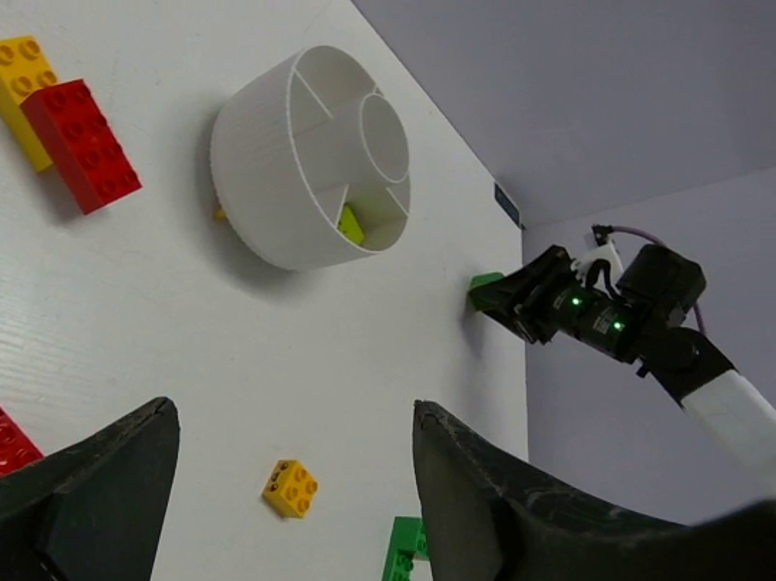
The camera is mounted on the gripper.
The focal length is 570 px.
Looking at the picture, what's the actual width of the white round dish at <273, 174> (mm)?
Approx. 142 mm.
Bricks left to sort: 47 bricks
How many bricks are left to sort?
47 bricks
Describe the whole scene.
A white tabletop holds red, yellow and green toy bricks and a round white container with dividers inside. Dark gripper fingers reach in from the bottom of the view. On the right, a black and white robot arm has its gripper at a green object near the table's edge.
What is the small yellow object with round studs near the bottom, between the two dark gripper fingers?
It is a small yellow toy building brick.
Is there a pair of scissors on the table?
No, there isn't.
